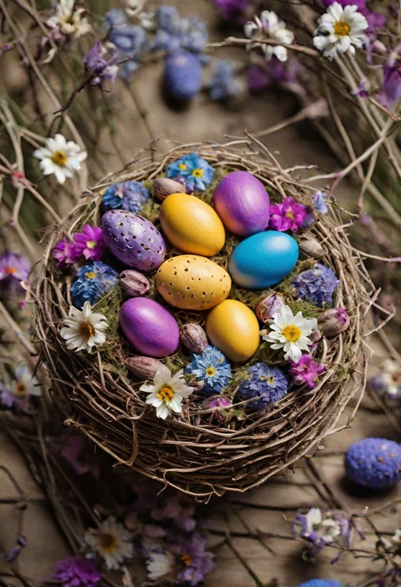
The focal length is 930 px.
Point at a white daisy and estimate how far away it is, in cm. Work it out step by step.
Location: (290, 333)
Opposite edges: (282, 306), (298, 360)
Size in pixels = sqrt((298 - 282)**2 + (360 - 306)**2) = 56 px
Actual size ~ 3.0 cm
Distance = focal length * actual size / size in pixels = 930 * 3.0 / 56 = 49.8 cm
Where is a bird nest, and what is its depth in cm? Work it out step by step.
Location: (193, 434)
Opposite edges: (102, 448), (348, 219)
Size in pixels = sqrt((348 - 102)**2 + (448 - 219)**2) = 336 px
Actual size ~ 18.5 cm
Distance = focal length * actual size / size in pixels = 930 * 18.5 / 336 = 51.2 cm
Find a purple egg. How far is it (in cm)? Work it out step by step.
Location: (242, 203)
Opposite edges: (229, 173), (254, 233)
Size in pixels = sqrt((254 - 229)**2 + (233 - 173)**2) = 65 px
Actual size ~ 3.6 cm
Distance = focal length * actual size / size in pixels = 930 * 3.6 / 65 = 51.5 cm
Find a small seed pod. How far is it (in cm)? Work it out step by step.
Location: (143, 367)
Opposite edges: (124, 364), (159, 369)
Size in pixels = sqrt((159 - 124)**2 + (369 - 364)**2) = 35 px
Actual size ~ 1.9 cm
Distance = focal length * actual size / size in pixels = 930 * 1.9 / 35 = 50.5 cm
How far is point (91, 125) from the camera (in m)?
0.664
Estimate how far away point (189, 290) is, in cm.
49.6
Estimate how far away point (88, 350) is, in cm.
49.1
